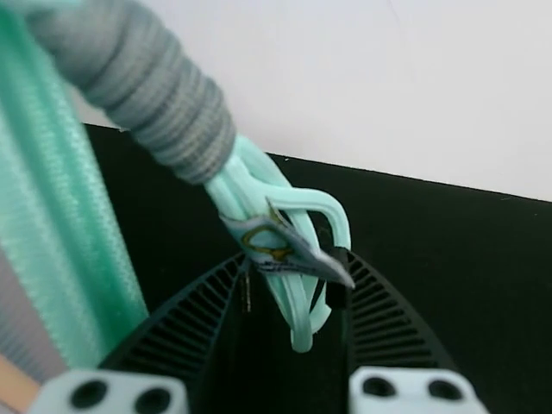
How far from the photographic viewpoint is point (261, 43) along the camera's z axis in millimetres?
285

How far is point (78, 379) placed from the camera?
2.90 inches

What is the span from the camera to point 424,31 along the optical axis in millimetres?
252

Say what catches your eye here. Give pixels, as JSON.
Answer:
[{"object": "grey ribbed sleeve", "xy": [147, 86]}]

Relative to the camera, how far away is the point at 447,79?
0.26 metres

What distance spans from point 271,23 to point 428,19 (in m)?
0.11

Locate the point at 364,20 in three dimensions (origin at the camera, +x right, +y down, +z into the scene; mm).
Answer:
(52, -124, 259)

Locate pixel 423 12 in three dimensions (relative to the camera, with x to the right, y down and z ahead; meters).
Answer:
(0.087, -0.123, 0.246)

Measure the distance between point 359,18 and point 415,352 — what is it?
0.23 m

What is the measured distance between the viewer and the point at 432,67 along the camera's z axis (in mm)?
262

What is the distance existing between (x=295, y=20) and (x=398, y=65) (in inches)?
3.09

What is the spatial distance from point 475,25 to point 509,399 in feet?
0.70

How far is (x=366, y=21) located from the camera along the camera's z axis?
0.852 feet

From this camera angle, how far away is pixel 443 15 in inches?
9.60

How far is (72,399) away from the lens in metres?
0.07
